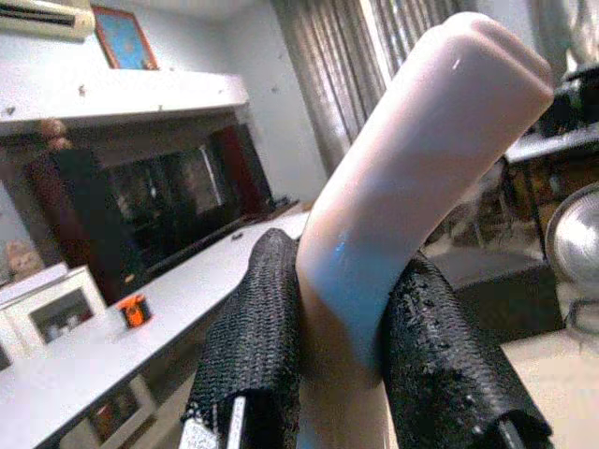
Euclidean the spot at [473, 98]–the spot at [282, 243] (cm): 4.8
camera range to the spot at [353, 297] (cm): 7.1
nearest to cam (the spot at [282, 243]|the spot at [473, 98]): spot at [473, 98]
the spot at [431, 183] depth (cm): 6.7
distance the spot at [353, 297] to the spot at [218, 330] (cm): 2.5
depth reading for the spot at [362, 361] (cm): 7.5
